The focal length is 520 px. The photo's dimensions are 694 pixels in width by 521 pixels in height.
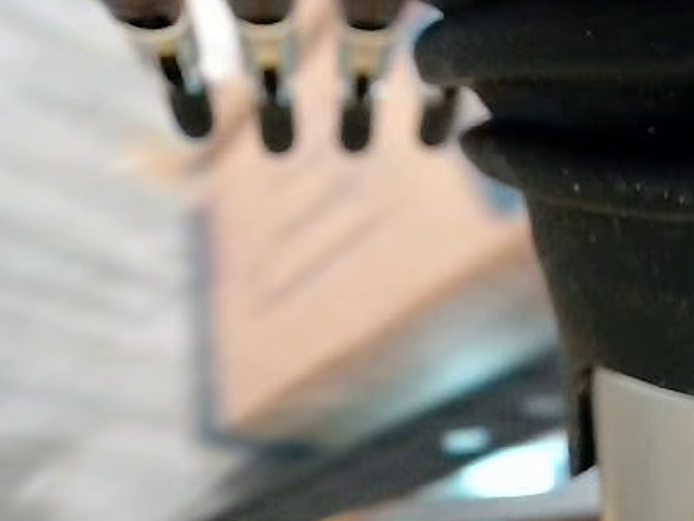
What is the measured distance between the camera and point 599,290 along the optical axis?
0.226ft

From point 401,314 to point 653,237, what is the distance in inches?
18.49

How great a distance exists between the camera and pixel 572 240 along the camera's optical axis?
0.228 feet

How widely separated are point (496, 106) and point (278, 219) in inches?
26.99

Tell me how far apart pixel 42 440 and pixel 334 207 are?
424 millimetres

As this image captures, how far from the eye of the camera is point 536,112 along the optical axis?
0.222 feet

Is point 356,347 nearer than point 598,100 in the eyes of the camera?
No

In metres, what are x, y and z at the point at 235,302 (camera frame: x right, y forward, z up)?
(-0.162, 0.752, -0.061)

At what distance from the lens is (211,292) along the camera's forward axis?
0.81m

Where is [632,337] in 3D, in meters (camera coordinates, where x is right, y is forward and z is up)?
(0.035, 0.069, -0.009)

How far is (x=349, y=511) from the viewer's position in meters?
0.40

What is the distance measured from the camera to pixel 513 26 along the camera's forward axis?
0.06 m

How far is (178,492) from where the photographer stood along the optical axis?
617mm

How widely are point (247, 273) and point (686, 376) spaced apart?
71.2cm

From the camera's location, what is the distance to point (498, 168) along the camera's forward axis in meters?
0.07

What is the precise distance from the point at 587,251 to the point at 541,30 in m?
0.03

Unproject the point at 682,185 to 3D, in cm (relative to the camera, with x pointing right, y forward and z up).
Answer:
(3.2, 5.4, 0.7)

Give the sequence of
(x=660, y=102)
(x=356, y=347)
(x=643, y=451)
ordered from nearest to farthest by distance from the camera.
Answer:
(x=660, y=102)
(x=643, y=451)
(x=356, y=347)

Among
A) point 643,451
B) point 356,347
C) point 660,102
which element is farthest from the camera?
point 356,347

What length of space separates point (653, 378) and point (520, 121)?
1.49 inches

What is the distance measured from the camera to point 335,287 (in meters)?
0.61

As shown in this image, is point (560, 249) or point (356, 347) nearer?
point (560, 249)
